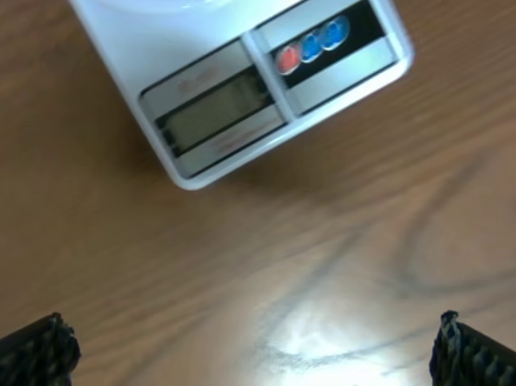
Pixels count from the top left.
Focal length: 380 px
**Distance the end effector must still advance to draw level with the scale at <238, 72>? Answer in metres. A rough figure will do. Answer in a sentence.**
Along where the gripper points, the separation between its tips and the scale at <238, 72> is 0.15 metres.

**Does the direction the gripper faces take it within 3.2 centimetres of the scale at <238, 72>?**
No.

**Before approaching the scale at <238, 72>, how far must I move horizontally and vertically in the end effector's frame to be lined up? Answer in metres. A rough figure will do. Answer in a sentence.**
The alignment correction needed for the scale at <238, 72> in the tool frame is 0.01 metres to the left and 0.05 metres up.

